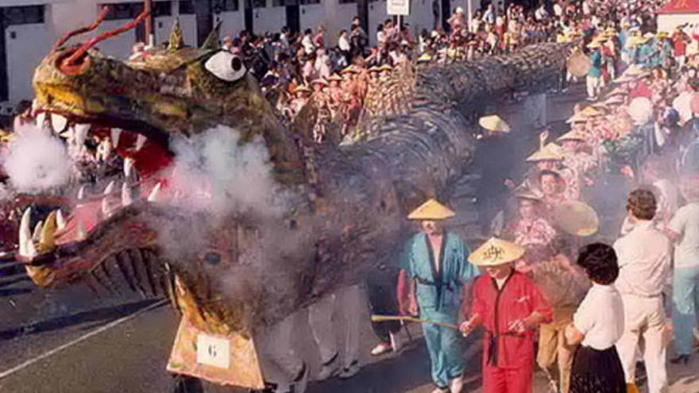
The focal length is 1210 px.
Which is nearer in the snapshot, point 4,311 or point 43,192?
point 43,192

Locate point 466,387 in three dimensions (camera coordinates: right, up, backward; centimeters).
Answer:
(86, -141, -895)

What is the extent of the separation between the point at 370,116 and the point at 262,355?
3163 millimetres

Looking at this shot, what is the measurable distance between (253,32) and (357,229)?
18636 mm

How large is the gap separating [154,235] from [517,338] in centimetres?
235

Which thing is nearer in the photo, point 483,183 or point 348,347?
point 348,347

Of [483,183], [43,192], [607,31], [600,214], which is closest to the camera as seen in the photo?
[43,192]

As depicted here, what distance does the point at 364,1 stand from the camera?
101 feet

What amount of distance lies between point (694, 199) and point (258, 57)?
12136mm

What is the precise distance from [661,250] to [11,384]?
4922 mm

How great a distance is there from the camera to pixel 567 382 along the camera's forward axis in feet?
26.8

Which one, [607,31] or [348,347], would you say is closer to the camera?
[348,347]

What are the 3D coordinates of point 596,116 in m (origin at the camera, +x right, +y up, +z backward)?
(2.65, 0.86, -13.02)

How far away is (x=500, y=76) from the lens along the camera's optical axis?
1719cm

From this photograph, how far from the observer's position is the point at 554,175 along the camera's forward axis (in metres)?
9.12

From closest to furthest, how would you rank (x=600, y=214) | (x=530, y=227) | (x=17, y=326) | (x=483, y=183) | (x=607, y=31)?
(x=530, y=227) < (x=17, y=326) < (x=600, y=214) < (x=483, y=183) < (x=607, y=31)

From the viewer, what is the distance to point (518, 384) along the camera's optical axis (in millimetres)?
7633

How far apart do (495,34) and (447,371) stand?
649 inches

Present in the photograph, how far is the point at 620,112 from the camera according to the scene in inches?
531

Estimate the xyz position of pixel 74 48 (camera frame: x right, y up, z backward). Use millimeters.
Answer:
(-1460, 788, -6441)

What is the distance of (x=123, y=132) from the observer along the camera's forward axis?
6930 millimetres

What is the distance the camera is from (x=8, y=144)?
7449 mm

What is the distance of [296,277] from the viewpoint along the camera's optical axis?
309 inches
